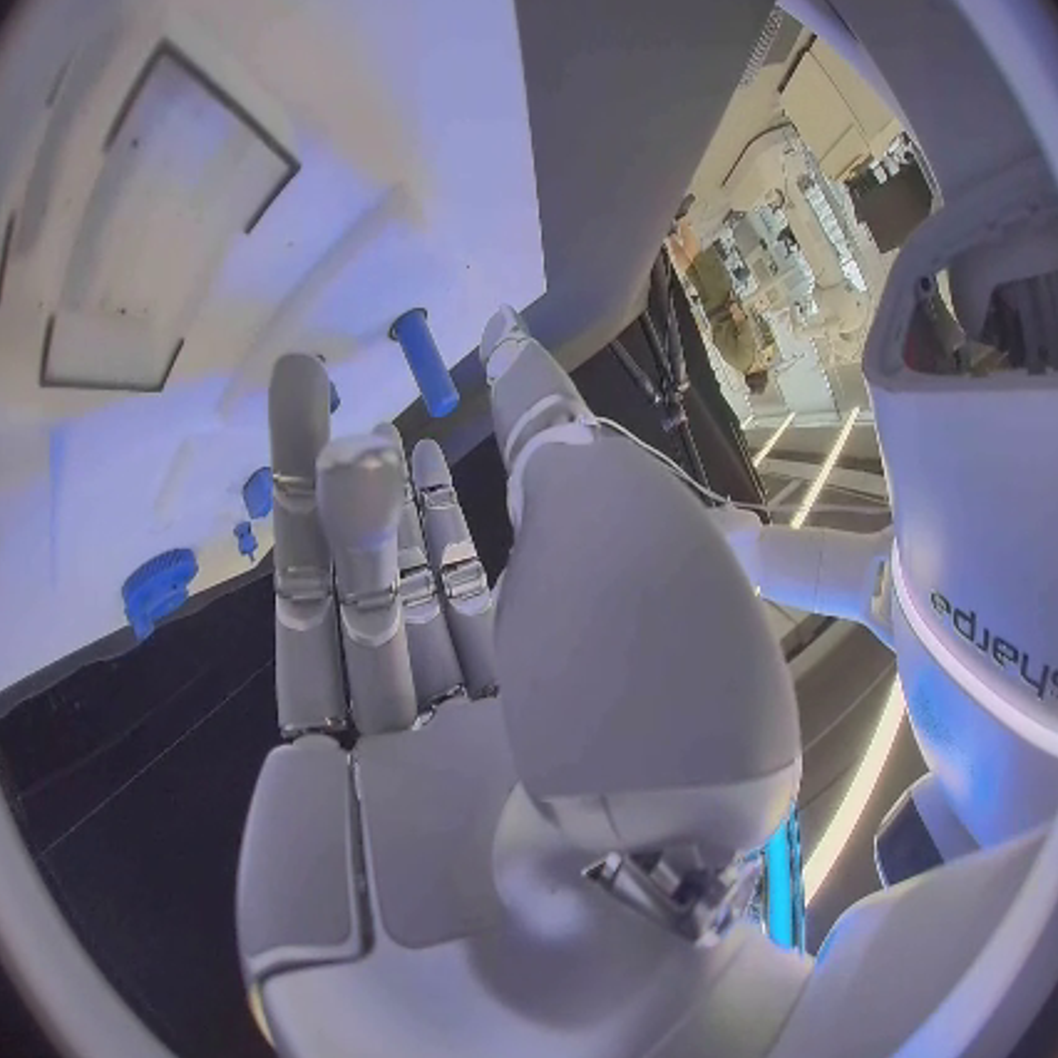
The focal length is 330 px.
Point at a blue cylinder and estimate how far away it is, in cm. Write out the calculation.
Location: (440, 396)
Opposite edges: (404, 313), (445, 414)
Span in pixels = √((445 − 404)² + (414 − 313)²) = 109 px
Real span ≈ 4.5 cm
Depth = focal length × real span ÷ span in pixels = 330 × 4.5 ÷ 109 = 13.6 cm
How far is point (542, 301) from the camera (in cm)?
25.4
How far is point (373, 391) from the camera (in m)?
0.193
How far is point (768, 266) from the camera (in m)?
2.448
